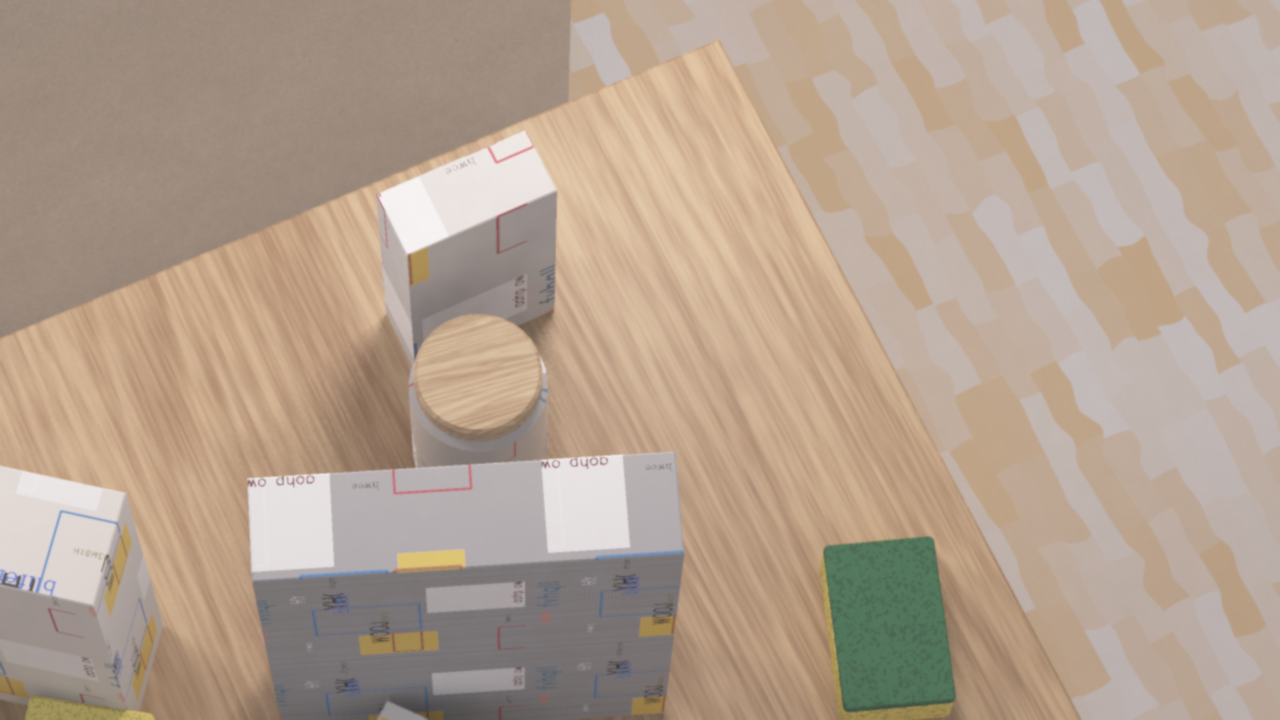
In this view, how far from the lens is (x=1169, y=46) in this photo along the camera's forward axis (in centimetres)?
291.2

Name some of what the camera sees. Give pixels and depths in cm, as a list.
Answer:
- jar (478, 395): 200.3 cm

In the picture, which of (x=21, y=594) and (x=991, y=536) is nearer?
(x=21, y=594)

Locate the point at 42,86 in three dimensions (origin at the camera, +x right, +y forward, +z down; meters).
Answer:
(-0.370, 2.375, -0.169)

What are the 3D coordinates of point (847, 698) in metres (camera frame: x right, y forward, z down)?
(0.111, 2.042, 0.180)

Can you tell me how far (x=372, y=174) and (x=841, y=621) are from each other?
0.773 m

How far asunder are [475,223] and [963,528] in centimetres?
33.3

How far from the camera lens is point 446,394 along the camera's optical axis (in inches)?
78.83

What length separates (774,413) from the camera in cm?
213.6

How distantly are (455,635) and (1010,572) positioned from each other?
3.002 feet

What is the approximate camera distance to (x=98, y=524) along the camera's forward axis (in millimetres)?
1874

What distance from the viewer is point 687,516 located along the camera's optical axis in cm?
211.2

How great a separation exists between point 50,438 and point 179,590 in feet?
0.378

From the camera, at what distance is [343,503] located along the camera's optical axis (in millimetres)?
1824

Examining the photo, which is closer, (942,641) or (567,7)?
(942,641)

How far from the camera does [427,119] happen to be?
2.677 metres

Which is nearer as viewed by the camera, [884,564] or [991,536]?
[884,564]

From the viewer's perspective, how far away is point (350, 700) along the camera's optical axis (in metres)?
2.002
